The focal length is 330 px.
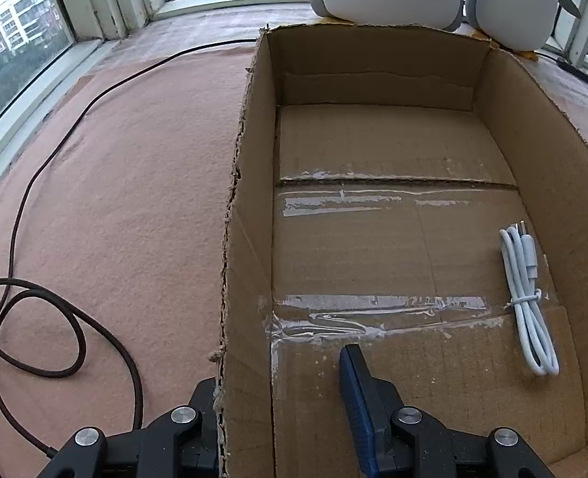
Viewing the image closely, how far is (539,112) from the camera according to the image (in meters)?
0.15

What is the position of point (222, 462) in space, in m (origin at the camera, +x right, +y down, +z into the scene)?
(-0.017, 0.050, 0.061)

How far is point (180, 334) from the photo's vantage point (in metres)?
0.14

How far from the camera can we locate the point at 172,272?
6.37 inches

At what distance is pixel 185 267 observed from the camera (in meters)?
0.16

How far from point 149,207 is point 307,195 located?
0.10 meters

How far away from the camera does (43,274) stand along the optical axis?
0.547ft

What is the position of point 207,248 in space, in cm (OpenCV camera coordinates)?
(-4.5, 0.5, 16.8)

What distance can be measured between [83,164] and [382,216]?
0.737ft

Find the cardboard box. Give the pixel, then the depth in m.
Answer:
[401,232], 0.162 m

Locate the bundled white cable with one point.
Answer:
(526, 297)

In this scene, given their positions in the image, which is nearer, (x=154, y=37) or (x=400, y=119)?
(x=400, y=119)

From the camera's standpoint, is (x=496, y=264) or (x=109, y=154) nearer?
(x=496, y=264)

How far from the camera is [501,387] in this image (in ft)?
0.37

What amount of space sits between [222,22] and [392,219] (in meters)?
0.38

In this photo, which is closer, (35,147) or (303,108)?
(303,108)

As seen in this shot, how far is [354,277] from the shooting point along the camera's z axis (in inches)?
5.89

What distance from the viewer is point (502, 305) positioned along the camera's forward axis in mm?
136

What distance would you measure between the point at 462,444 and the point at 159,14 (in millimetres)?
585
